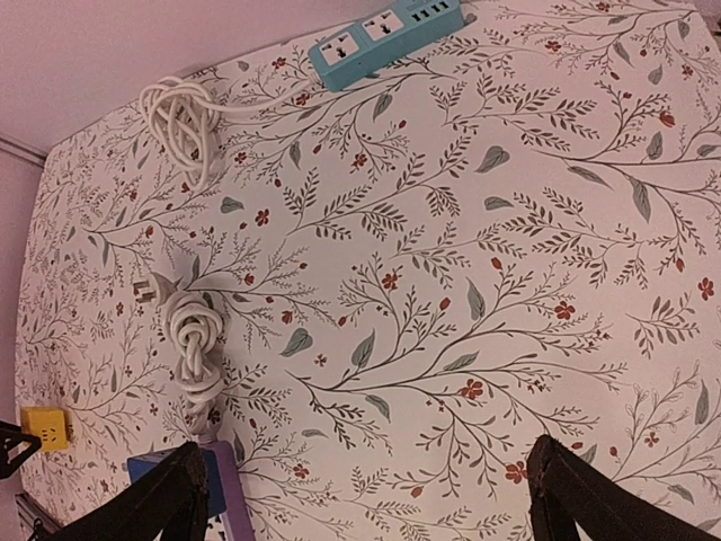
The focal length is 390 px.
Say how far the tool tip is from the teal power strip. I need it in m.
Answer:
0.350 meters.
